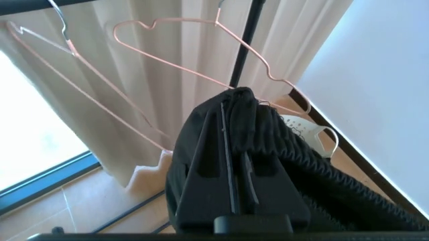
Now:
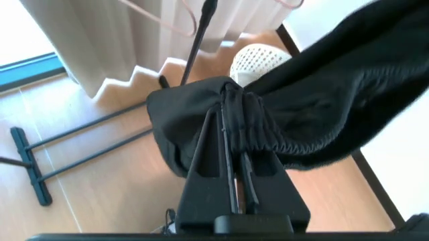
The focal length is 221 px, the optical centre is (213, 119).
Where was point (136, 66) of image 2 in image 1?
[163, 150]
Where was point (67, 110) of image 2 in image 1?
[102, 202]
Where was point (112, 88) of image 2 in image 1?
[143, 174]
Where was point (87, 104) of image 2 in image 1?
[120, 194]
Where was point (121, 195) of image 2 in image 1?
out of view
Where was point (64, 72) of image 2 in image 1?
[99, 166]
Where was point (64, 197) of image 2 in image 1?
out of view
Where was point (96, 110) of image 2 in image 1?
[129, 199]
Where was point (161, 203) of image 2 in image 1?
out of view
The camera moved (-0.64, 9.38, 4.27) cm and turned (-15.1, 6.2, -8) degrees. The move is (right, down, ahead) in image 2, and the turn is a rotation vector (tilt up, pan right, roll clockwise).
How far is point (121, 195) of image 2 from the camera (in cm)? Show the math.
In image 1: out of view, so can't triangulate
Depth by eye ≈ 111.6 cm
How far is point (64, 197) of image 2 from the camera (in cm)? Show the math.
In image 1: out of view, so can't triangulate
Depth by eye ≈ 104.8 cm
